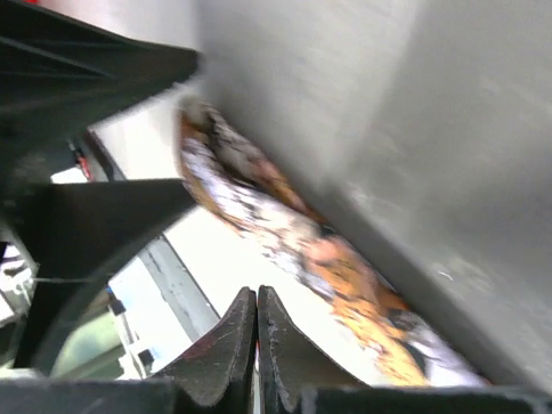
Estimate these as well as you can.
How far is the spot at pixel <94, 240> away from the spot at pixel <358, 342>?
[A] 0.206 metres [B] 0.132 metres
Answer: B
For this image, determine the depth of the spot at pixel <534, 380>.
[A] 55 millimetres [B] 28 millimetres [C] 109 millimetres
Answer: C
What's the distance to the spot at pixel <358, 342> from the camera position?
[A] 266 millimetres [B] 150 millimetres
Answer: B
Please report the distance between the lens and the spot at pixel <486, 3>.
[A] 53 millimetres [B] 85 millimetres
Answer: B
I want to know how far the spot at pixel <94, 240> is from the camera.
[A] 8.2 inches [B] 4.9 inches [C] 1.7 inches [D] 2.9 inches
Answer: A
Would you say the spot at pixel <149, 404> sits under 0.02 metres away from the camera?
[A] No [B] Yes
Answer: A
